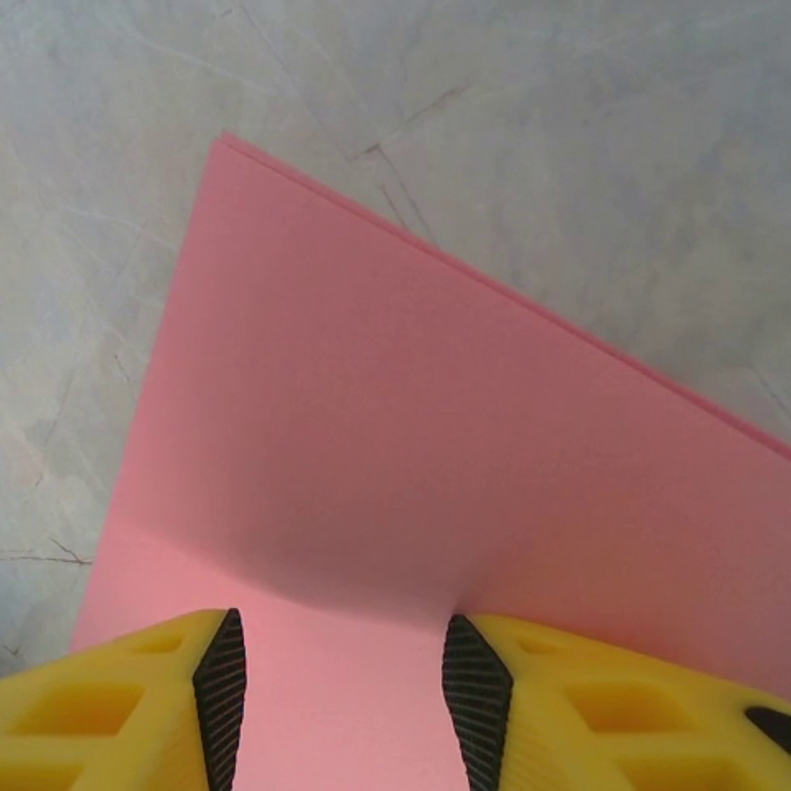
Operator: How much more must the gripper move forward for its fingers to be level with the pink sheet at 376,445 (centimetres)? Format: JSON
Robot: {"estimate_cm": 0.6}
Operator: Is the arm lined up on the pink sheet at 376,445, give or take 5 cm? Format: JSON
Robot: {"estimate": true}
